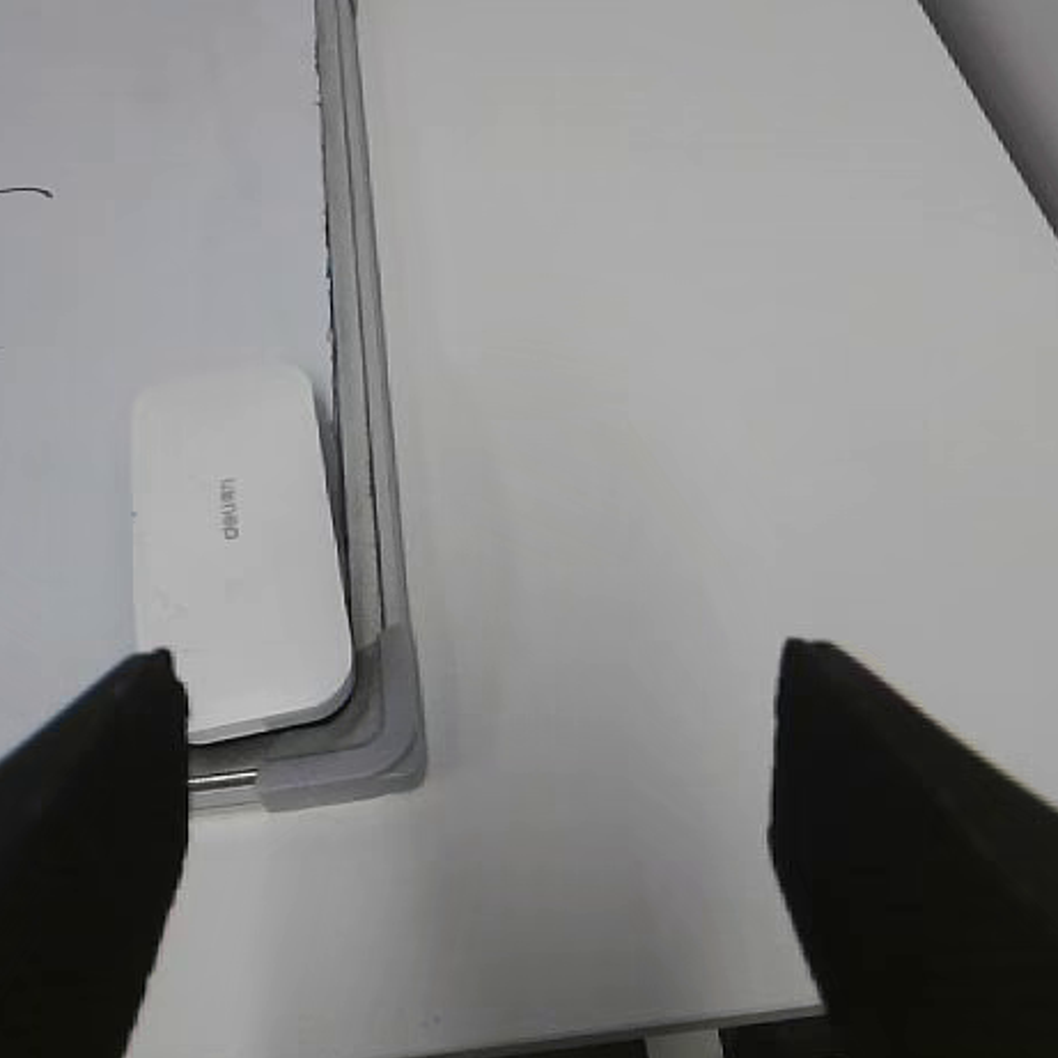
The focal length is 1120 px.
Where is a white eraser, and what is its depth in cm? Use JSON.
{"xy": [239, 586], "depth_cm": 31.0}
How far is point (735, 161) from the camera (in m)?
0.462
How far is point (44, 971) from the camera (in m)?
0.086
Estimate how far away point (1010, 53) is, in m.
0.491
